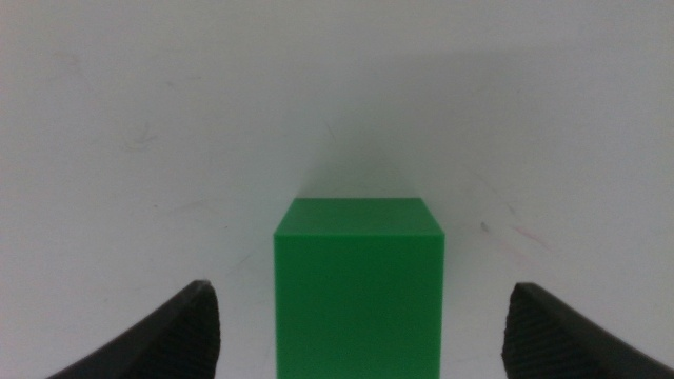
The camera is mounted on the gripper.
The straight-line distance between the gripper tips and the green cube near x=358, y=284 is 0.9 inches.
